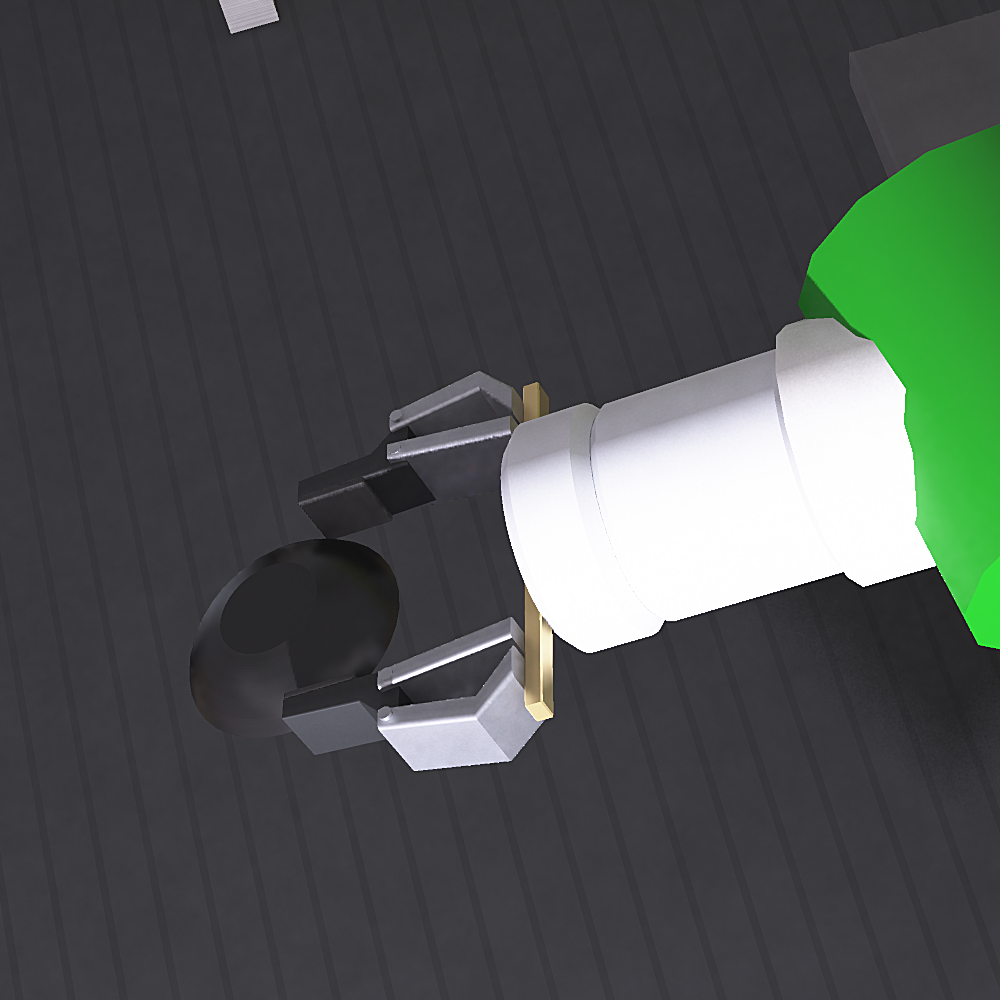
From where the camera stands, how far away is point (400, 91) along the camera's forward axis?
7.291 feet

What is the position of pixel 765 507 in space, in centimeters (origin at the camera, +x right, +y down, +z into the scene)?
(7.9, 0.2, 77.1)

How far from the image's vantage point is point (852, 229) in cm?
76.8

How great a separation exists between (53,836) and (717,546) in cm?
124.5

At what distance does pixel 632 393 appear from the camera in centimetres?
204.8

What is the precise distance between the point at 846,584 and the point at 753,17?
1.781 ft

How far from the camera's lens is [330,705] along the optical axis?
81.2cm

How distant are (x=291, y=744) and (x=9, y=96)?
27.11 inches

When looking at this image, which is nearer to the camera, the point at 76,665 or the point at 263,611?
the point at 263,611

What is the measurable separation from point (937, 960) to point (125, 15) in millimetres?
1103

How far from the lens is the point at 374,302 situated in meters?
2.123

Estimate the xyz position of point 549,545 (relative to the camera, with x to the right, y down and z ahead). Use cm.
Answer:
(1.5, 1.4, 78.9)

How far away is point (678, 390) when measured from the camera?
796 mm

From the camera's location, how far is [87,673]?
1.996 metres

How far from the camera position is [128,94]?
2.262 metres

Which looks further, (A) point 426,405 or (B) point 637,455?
(A) point 426,405

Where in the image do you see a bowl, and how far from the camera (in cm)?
(290, 631), 84.4 cm

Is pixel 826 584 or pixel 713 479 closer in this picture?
pixel 713 479
